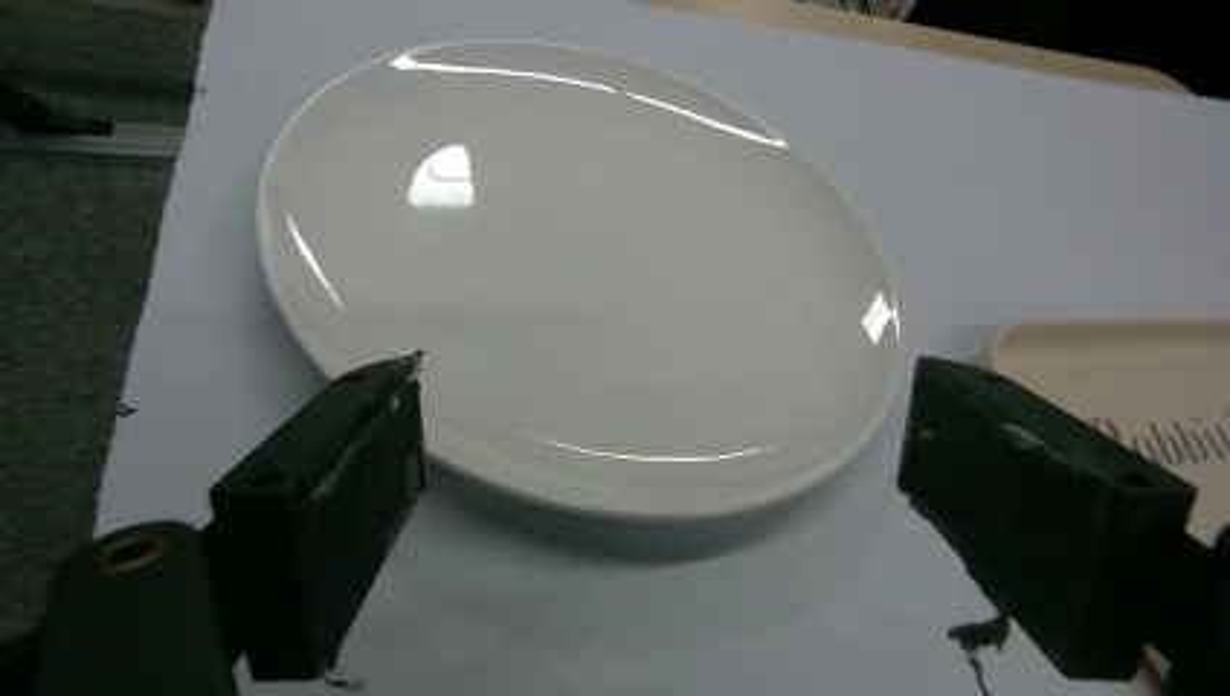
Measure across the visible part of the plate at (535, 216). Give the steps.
Physical size ~ 19.3 cm
Edge pixels: (261, 174), (894, 385)
Size in the image = sqrt((894 - 261)**2 + (385 - 174)**2) = 667 px
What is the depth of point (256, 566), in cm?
6.3
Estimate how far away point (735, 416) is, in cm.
18.3
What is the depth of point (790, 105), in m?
0.32
